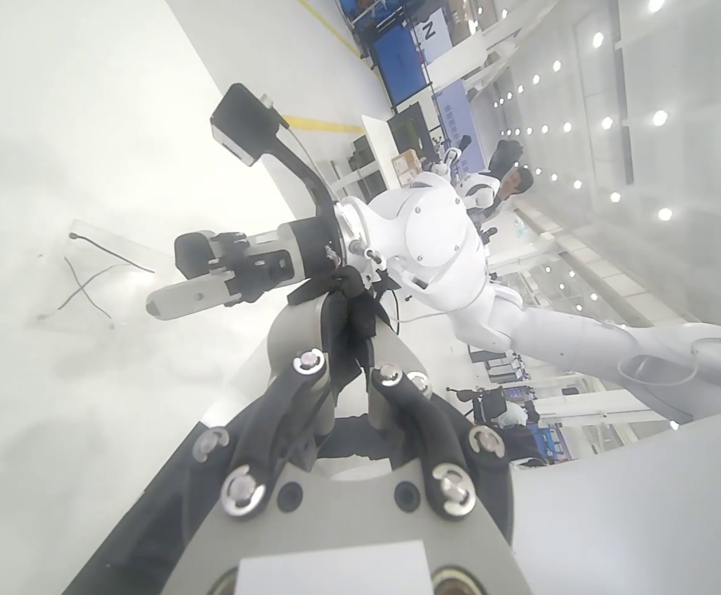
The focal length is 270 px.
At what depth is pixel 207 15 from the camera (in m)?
1.626

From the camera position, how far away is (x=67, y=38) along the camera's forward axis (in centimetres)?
32.8

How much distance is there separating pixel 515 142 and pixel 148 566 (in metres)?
2.483

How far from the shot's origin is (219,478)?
0.065 metres

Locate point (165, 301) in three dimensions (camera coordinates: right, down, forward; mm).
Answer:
(-132, 3, 182)

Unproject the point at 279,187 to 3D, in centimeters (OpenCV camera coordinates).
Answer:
(-53.0, -70.9, 177.8)

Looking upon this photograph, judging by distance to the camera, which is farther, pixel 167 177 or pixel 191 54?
pixel 191 54

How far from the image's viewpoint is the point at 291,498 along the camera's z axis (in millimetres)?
62

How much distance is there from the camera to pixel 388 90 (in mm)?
5153

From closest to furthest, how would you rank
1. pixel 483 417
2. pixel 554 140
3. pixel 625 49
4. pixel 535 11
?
pixel 483 417 < pixel 625 49 < pixel 535 11 < pixel 554 140

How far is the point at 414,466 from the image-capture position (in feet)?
0.221

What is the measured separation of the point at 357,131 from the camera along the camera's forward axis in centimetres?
350.9

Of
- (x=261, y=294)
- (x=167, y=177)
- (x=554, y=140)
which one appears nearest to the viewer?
(x=261, y=294)

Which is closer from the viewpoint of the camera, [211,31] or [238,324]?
[238,324]

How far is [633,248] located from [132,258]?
22.663 ft

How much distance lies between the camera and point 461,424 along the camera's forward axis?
0.254 ft

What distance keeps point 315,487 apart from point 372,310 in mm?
74

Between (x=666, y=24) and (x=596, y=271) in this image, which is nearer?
(x=666, y=24)

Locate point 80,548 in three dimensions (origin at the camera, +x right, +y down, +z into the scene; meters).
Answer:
(-0.239, 0.214, 0.224)

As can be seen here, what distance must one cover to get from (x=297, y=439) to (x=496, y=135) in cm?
725.4

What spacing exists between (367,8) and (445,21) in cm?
152.5

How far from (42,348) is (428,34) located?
21.910 ft

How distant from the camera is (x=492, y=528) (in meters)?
0.055
